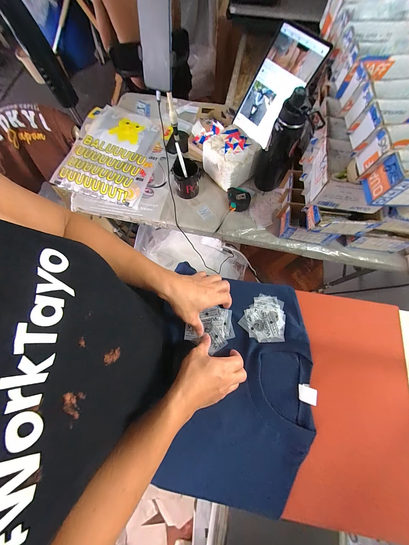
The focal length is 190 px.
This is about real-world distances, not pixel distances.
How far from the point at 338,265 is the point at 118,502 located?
143.3 cm

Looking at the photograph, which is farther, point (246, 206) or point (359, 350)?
point (246, 206)

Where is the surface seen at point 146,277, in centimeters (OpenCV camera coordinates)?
(-9.6, 0.8, 31.8)

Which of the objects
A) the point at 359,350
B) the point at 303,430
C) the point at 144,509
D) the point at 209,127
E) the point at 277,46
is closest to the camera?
the point at 303,430

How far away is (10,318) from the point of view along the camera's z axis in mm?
146

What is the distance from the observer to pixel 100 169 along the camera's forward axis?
671mm

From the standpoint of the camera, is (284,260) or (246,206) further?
(284,260)

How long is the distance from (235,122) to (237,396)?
81.2 centimetres

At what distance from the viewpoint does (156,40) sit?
0.464 m

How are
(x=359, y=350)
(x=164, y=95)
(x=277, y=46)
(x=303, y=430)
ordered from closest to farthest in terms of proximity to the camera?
(x=303, y=430) < (x=359, y=350) < (x=277, y=46) < (x=164, y=95)

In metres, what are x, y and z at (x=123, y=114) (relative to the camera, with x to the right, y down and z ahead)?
(-0.319, -0.624, 0.753)

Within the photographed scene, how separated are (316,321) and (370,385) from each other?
147mm

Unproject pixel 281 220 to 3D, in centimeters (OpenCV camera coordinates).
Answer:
(25.2, -16.8, 62.1)

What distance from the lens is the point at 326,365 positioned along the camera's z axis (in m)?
0.394

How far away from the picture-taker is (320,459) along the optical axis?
1.093 feet

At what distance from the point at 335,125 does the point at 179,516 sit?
69.67 inches

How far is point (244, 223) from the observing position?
645 mm

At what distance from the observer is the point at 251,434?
0.353m

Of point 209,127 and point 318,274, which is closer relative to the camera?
point 209,127

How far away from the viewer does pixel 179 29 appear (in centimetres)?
101.0

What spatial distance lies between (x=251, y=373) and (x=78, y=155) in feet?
2.915

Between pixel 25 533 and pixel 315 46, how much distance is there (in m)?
0.900

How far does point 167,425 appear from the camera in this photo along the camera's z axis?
0.259m
